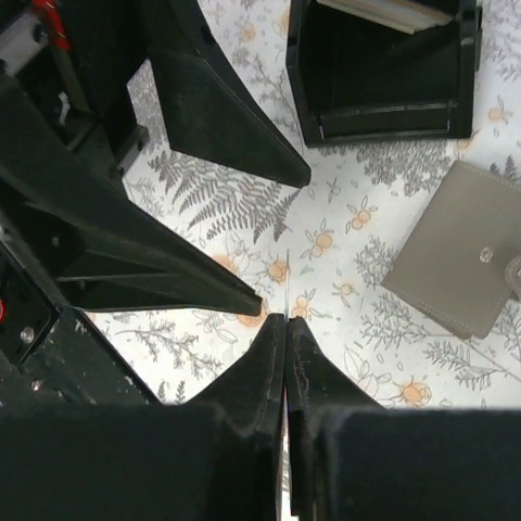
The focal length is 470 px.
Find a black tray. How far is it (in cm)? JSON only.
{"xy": [466, 65], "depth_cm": 28.7}
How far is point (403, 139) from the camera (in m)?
0.337
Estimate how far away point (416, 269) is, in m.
0.332
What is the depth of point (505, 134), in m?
0.338
